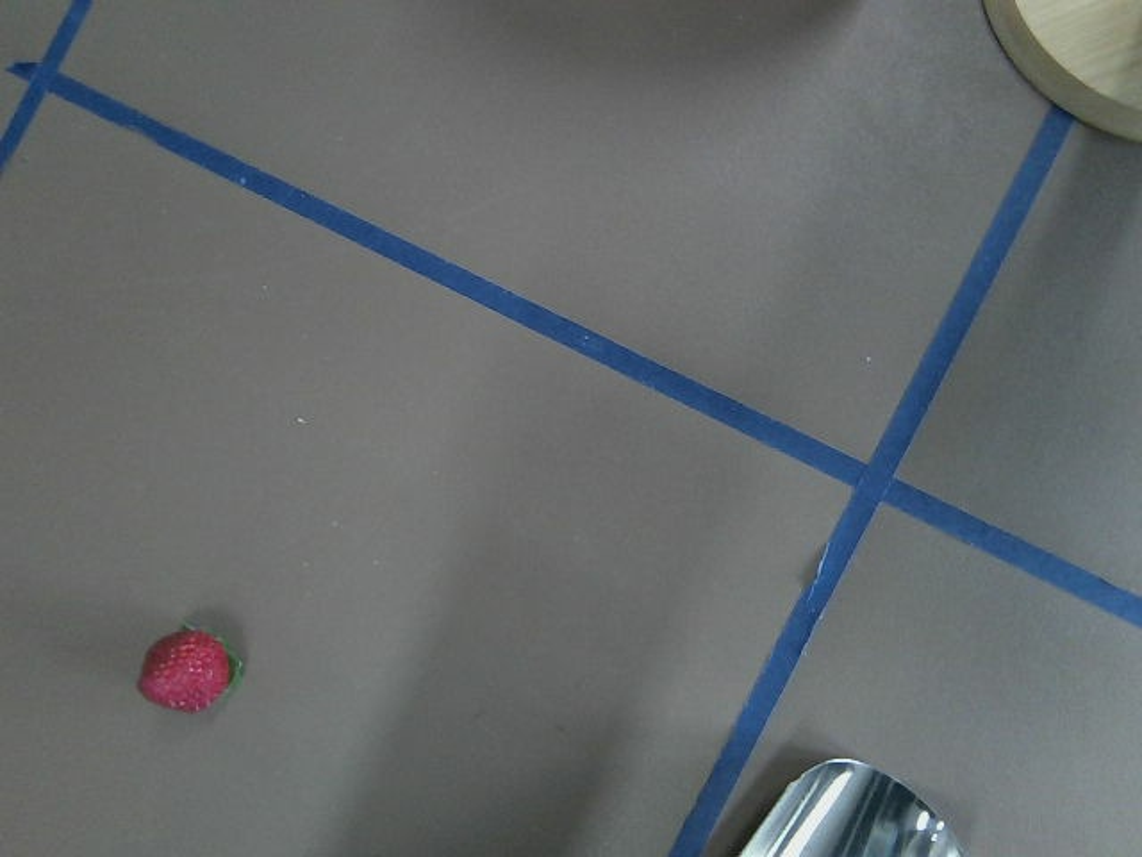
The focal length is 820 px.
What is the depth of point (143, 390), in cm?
34.9
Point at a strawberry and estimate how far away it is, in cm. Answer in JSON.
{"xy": [191, 668], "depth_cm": 31.3}
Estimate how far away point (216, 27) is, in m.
0.36
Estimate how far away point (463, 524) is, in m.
0.33
